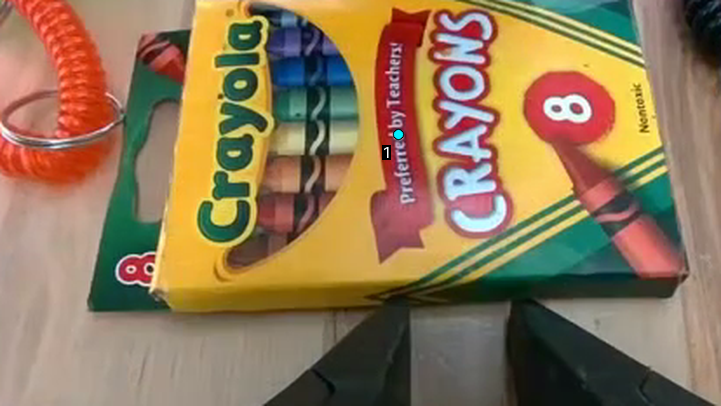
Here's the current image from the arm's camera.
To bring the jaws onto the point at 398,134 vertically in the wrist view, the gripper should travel 3.7 centimeters up.
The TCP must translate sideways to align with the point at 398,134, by 1.2 centimeters to the left.
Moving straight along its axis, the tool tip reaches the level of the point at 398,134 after 1.0 centimeters.
